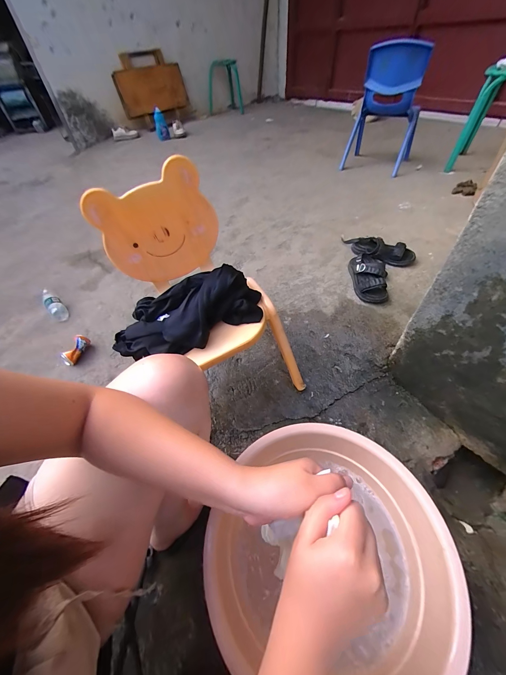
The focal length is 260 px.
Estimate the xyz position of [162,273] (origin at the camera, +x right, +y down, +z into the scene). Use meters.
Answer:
(-0.231, -0.164, 0.664)

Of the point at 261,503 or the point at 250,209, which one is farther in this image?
the point at 250,209

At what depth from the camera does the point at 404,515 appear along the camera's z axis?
20.72 inches

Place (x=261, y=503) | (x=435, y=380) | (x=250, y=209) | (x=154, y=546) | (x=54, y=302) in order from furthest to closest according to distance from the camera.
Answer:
1. (x=250, y=209)
2. (x=54, y=302)
3. (x=435, y=380)
4. (x=154, y=546)
5. (x=261, y=503)

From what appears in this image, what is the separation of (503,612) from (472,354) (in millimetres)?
501

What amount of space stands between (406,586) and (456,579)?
112mm

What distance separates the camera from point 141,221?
0.570m

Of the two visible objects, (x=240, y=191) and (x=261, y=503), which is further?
(x=240, y=191)

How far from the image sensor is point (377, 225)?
43.03 inches

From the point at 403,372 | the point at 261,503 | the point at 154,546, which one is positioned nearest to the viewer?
the point at 261,503

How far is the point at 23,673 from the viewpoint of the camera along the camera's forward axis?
0.780ft

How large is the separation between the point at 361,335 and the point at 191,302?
564mm

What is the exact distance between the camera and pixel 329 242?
106.0 centimetres

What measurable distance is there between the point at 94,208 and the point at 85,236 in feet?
3.511

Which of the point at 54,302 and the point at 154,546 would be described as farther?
the point at 54,302

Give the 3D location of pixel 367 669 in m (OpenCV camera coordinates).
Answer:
(0.191, 0.553, 0.430)

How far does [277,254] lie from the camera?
3.637 ft

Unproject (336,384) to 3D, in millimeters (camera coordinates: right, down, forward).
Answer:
(256, 145, 799)

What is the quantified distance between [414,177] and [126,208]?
145.6 cm

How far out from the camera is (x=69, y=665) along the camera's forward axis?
24.5cm

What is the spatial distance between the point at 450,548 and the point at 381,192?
1352 mm

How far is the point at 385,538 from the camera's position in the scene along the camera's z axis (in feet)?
1.805

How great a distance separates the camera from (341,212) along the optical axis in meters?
1.150
